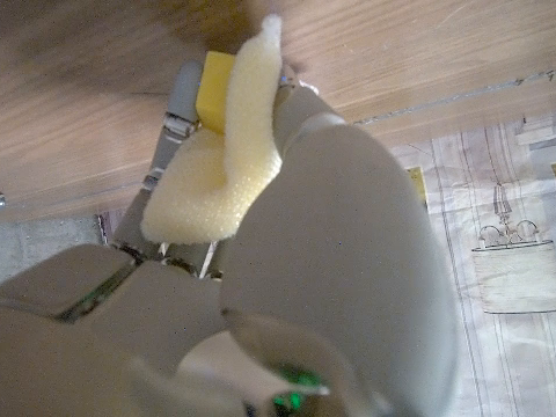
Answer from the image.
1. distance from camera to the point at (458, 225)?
525 millimetres
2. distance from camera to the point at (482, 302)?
516 millimetres
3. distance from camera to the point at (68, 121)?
152 millimetres
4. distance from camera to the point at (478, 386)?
517 millimetres
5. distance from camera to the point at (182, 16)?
98 millimetres
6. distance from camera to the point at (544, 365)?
495 millimetres
